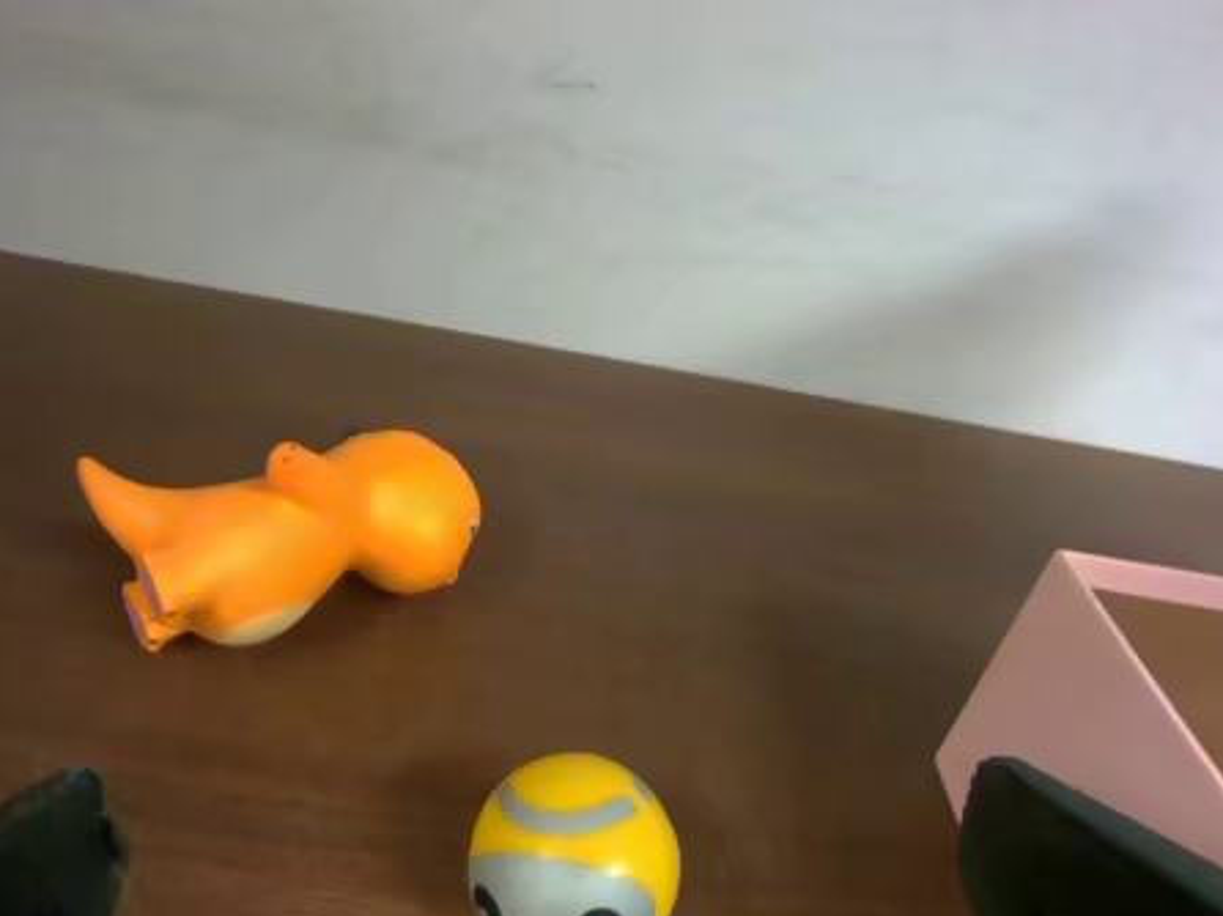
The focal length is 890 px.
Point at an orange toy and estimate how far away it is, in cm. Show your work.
Location: (245, 547)
Opposite edges: (130, 554), (479, 522)
Size in the image = √((479 - 130)² + (554 - 522)²) = 350 px
Actual size ≈ 13.0 cm
Distance from the camera = focal length · actual size / size in the image = 890 · 13.0 / 350 = 33.1 cm
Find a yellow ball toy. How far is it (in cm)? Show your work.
Location: (574, 859)
Opposite edges: (470, 865), (678, 865)
Size in the image = 678 - 470 = 208 px
Actual size ≈ 5.7 cm
Distance from the camera = focal length · actual size / size in the image = 890 · 5.7 / 208 = 24.4 cm
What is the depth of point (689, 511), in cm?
47.2
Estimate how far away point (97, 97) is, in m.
0.57
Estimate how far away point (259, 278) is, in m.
0.62
